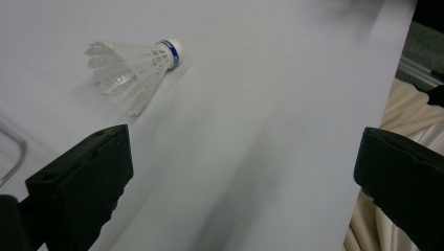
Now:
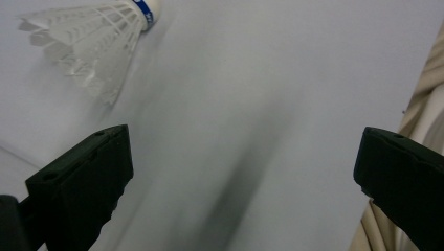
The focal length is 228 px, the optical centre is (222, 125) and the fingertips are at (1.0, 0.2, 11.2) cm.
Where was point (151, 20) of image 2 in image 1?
[177, 61]
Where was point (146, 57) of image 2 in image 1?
[168, 88]
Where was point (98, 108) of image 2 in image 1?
[123, 119]
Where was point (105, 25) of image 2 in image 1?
[145, 57]
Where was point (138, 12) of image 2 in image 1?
[169, 54]
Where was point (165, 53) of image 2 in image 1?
[184, 86]
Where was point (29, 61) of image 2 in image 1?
[79, 80]
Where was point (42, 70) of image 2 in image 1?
[85, 88]
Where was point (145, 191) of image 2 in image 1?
[147, 195]
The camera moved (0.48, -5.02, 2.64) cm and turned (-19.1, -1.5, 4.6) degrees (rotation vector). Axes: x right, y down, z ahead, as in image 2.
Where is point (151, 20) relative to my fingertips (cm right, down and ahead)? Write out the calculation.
In image 1: (177, 61)
Lens distortion: small
With the camera's turn undone = (177, 61) rotated by (19.1, 1.5, -4.6) degrees = (167, -28)
Parallax in y = -28 - 20 = -48 px
Pixels from centre = -28 - 125 = -153 px
Depth = (focal length * move down - pixels from centre * move ahead) / parallax = (228 * (-5.02) - (-153) * 2.64) / (-48) = (-1144.56 - (-403.92)) / (-48) = -740.64 / (-48) = 15.4 cm
Right of the camera = (x - centre x) * depth / focal length = (151 - 222) * 15.4 / 228 = -4.8 cm
Down from the camera = (y - centre y) * depth / focal length = (20 - 125) * 15.4 / 228 = -7.1 cm
From the fingertips = (right, down, depth) - fingertips = (-4.8, -7.1, 15.4) - (1.0, 0.2, 11.2) = (-5.8, -7.3, 4.2) cm
Between the fingers? no
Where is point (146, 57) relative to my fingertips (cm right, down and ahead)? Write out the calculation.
In image 1: (168, 88)
Lens distortion: small
With the camera's turn undone = (168, 88) rotated by (19.1, 1.5, -4.6) degrees = (162, 8)
Parallax in y = 8 - 57 = -49 px
Pixels from centre = 8 - 125 = -117 px
Depth = (focal length * move down - pixels from centre * move ahead) / parallax = (228 * (-5.02) - (-117) * 2.64) / (-49) = (-1144.56 - (-308.88)) / (-49) = -835.68 / (-49) = 17.1 cm
Right of the camera = (x - centre x) * depth / focal length = (146 - 222) * 17.1 / 228 = -5.7 cm
Down from the camera = (y - centre y) * depth / focal length = (57 - 125) * 17.1 / 228 = -5.1 cm
From the fingertips = (right, down, depth) - fingertips = (-5.7, -5.1, 17.1) - (1.0, 0.2, 11.2) = (-6.7, -5.3, 5.9) cm
Between the fingers? no
